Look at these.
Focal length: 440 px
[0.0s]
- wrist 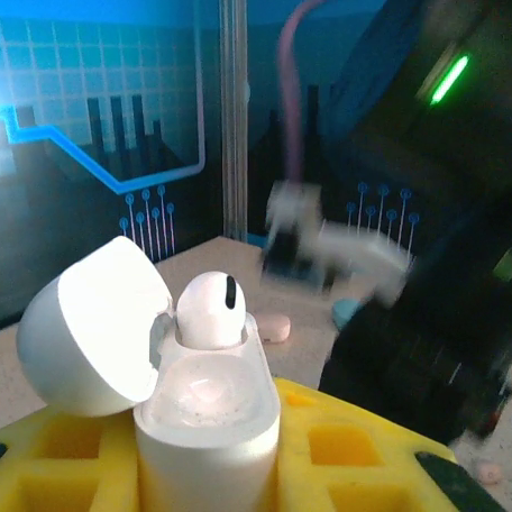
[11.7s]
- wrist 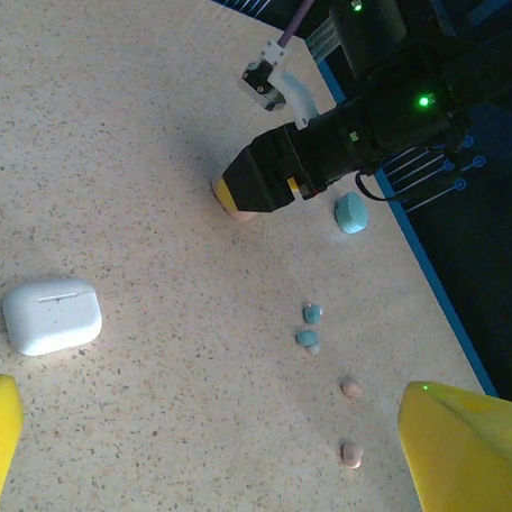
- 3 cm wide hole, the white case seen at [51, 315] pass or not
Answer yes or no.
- no
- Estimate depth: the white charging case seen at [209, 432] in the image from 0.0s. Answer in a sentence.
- The camera is 5.6 cm from the white charging case seen at [209, 432] in the image from 0.0s.
